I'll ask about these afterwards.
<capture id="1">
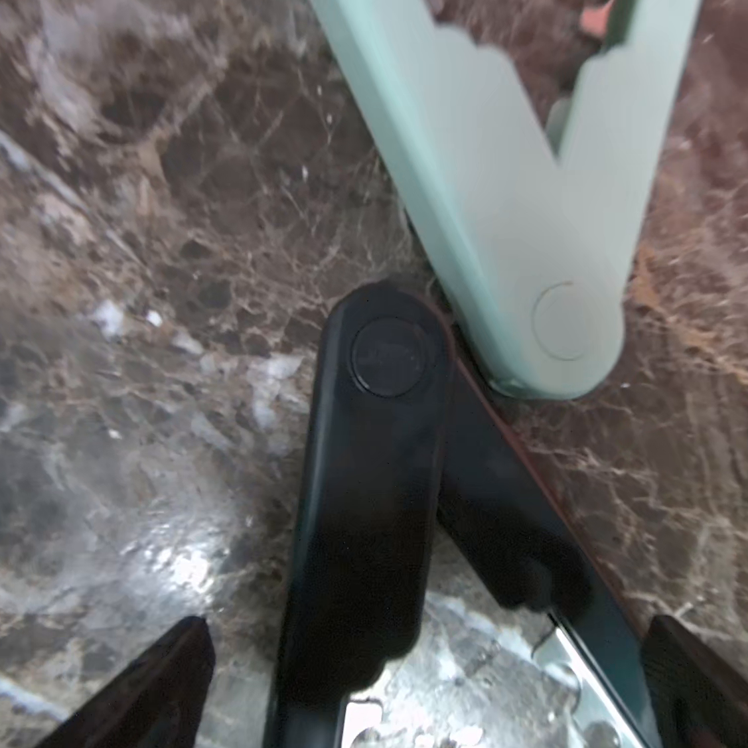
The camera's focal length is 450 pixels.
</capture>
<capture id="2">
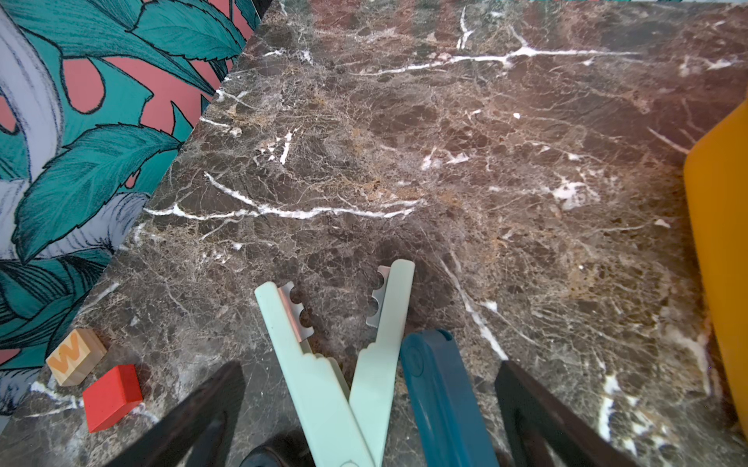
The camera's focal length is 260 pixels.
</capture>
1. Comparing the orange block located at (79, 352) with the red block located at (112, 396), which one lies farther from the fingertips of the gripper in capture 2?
The orange block.
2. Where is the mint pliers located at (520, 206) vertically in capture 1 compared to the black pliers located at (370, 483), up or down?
Up.
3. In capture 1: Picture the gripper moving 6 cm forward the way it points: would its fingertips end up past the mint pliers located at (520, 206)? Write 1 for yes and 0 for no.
1
